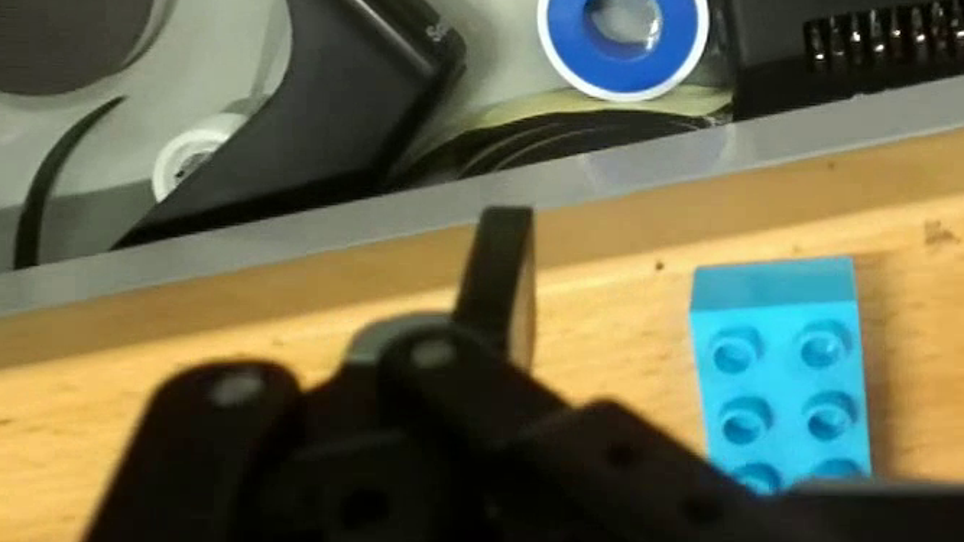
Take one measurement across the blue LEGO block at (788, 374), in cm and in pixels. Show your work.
Physical size ≈ 3.4 cm
Edges: (698, 383), (863, 367)
Apparent size = sqrt((863 - 698)^2 + (383 - 367)^2) = 166 px
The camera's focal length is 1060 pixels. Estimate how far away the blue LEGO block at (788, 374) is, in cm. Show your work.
Depth = focal length * physical size / apparent size = 1060 * 3.4 / 166 = 21.7 cm
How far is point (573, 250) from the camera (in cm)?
24.8
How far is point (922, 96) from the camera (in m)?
0.276
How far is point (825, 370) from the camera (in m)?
0.216
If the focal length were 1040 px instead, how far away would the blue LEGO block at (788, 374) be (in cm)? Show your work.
Depth = focal length * physical size / apparent size = 1040 * 3.4 / 166 = 21.3 cm
